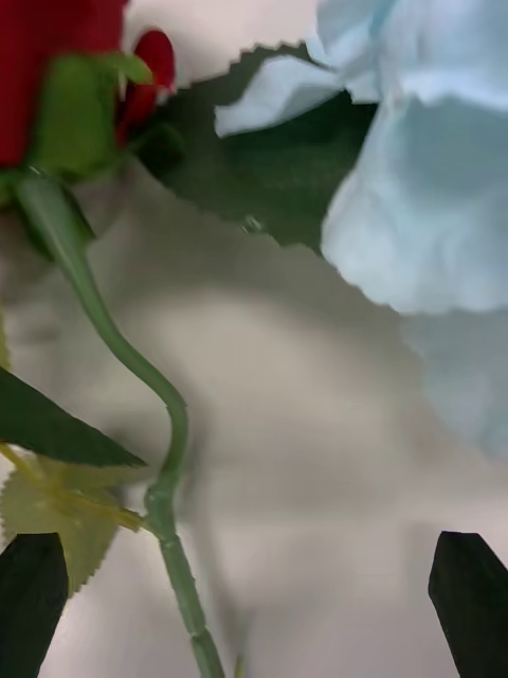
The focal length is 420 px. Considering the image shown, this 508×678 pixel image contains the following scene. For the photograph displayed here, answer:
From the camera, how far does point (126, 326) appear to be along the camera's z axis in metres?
0.123

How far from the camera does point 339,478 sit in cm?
12.9

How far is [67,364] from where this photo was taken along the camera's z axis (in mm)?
122

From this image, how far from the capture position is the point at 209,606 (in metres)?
0.129

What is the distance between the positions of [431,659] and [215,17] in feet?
0.694

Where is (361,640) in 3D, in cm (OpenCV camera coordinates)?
(3.5, 9.7, 13.3)

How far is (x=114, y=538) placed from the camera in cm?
12.6

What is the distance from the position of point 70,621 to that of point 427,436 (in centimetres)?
12.5

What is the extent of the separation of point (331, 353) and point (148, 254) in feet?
0.205

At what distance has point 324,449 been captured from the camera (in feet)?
0.422

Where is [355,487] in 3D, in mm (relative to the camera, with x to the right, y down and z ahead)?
(32, 47, 130)

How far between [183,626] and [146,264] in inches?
4.44

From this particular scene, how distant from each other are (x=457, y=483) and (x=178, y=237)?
11.7 cm

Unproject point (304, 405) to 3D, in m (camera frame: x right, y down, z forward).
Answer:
(0.016, 0.020, 0.128)

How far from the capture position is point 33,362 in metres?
0.122

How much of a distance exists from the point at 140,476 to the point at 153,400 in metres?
0.023

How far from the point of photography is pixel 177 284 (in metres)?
0.124

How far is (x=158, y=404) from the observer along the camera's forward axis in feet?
0.410
